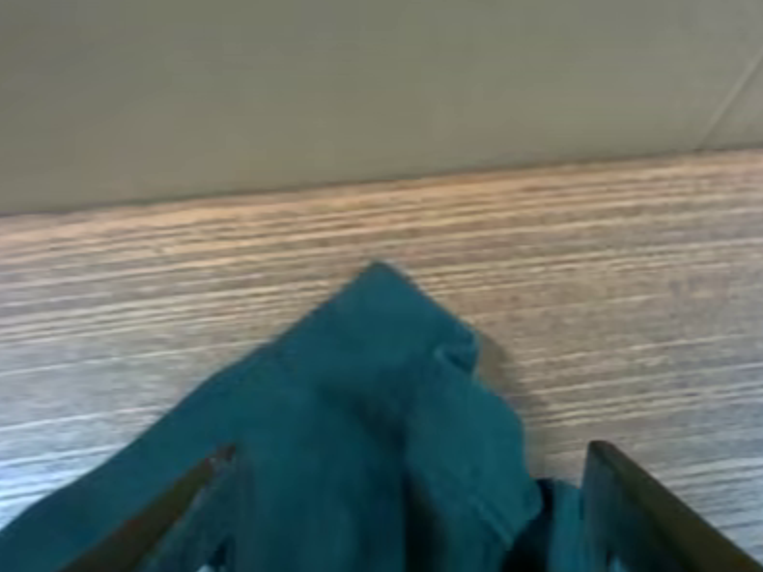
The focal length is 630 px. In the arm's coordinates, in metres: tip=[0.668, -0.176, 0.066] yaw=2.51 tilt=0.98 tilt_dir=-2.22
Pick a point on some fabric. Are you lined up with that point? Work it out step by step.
Fabric: pixel (375, 499)
Spot straight below the gripper: (407, 525)
Error right in the image ~ -0.008 m
Error up in the image ~ 0.005 m
Image right, in the arm's axes = (cos(yaw), sin(yaw)) = (cos(2.51), sin(2.51)) = (-0.807, 0.590)
Image up, in the arm's axes = (-sin(yaw), cos(yaw)) = (-0.590, -0.807)
Move = error right * image right + error up * image up = -0.008 * (-0.807, 0.590) + 0.005 * (-0.590, -0.807) = (0.004, -0.009) m
Target = tip + move = (0.668, -0.176) + (0.004, -0.009) = (0.672, -0.185) m
Length of the move = sqrt(0.004**2 + (-0.009)**2) = 0.010 m
Lined up (within 0.02 m)? 0.010 < 0.02, so yes
